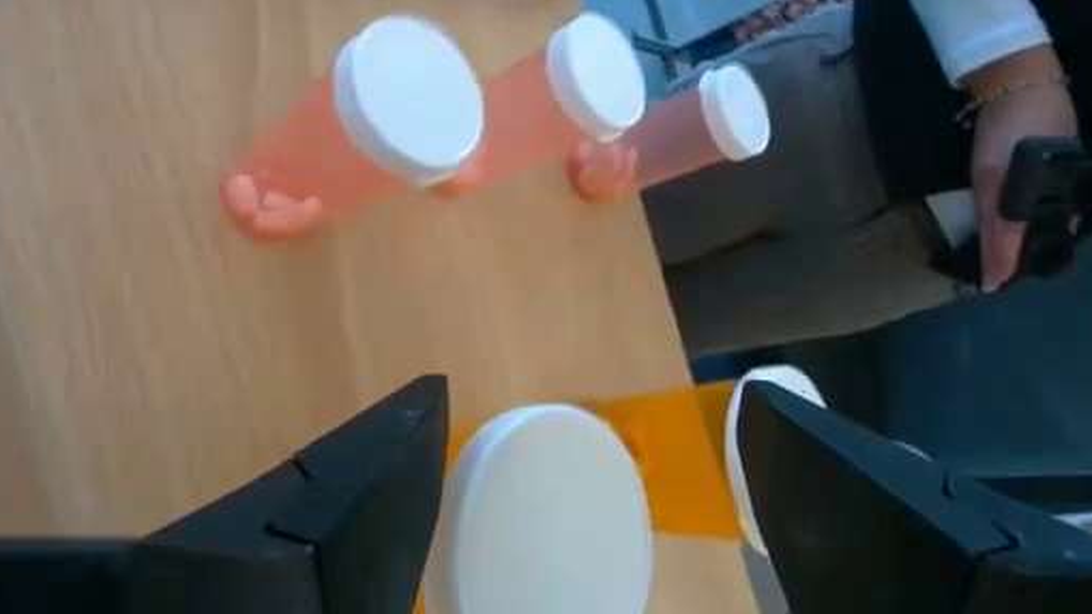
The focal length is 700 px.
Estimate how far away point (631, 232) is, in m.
0.314
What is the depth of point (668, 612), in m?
0.261
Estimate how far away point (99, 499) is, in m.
0.145
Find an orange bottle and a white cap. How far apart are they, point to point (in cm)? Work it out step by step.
Orange bottle: at (382, 129), depth ~ 12.7 cm
White cap: at (406, 86), depth ~ 13.2 cm
Gap across the image ~ 1.0 cm
Depth gap = 13.2 - 12.7 = 0.5 cm
Total distance = sqrt(gap across the image**2 + depth gap**2) = sqrt(1.0**2 + 0.5**2) = 1.1 cm
